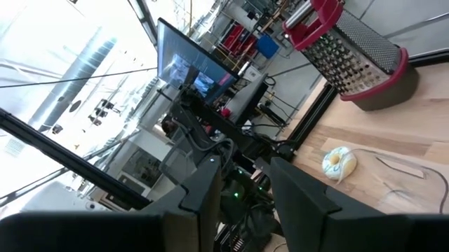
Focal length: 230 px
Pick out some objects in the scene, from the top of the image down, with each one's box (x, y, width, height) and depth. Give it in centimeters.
- computer monitor: [157, 18, 82, 85]; 120.8 cm
- blue bin: [256, 34, 23, 25]; 540.9 cm
- black office chair: [159, 104, 56, 81]; 55.6 cm
- blue and white donut: [322, 146, 35, 37]; 51.8 cm

